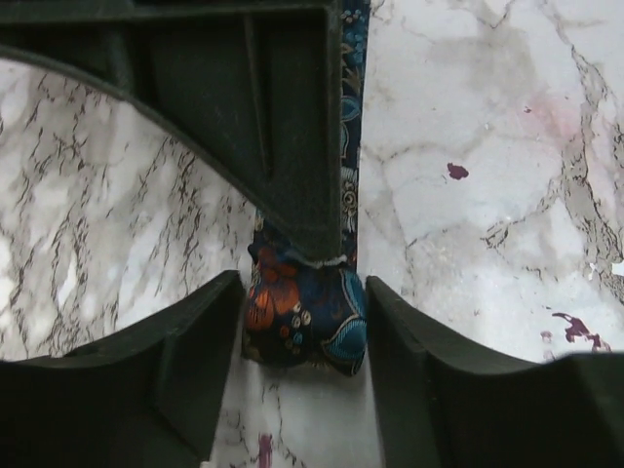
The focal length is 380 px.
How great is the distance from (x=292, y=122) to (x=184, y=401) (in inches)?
3.16

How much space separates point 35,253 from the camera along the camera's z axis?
0.529ft

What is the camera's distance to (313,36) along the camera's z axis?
0.103 meters

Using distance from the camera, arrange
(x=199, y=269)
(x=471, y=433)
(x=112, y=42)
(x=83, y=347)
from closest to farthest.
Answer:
(x=471, y=433)
(x=83, y=347)
(x=112, y=42)
(x=199, y=269)

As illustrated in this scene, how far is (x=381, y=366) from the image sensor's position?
108 mm

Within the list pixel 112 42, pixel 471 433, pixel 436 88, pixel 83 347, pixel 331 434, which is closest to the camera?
pixel 471 433

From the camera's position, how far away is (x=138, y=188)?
0.558 ft

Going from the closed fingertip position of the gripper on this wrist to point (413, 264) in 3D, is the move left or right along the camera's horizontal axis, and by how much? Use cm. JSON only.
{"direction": "right", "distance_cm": 4.7}

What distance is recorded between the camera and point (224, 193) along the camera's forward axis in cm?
16.8

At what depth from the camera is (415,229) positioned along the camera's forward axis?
0.162 metres

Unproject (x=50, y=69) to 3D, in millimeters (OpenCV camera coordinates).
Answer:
(-71, -45, 101)

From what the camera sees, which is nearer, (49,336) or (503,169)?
(49,336)

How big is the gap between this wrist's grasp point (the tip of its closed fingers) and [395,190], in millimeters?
61

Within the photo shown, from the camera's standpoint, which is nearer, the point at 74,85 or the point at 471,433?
the point at 471,433

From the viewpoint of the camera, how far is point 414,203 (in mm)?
166

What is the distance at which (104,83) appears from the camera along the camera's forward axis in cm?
10.3

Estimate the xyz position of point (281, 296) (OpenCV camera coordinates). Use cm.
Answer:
(-1.1, 1.9, 12.3)

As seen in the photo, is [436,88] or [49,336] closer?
[49,336]

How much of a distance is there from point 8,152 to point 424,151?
194 millimetres

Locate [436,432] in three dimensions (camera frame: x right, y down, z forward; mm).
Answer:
(20, 31, 61)

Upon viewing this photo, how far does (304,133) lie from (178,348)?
6.8cm

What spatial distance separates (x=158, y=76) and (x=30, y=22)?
0.100ft

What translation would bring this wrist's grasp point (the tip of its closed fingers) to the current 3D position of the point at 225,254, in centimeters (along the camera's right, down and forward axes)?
(-3.1, -1.2, 1.0)

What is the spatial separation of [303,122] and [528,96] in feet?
0.435

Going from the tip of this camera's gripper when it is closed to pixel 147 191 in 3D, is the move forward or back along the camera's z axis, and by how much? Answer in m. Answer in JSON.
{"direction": "forward", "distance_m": 0.020}

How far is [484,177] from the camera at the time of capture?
16.9cm

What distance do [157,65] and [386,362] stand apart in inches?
4.12
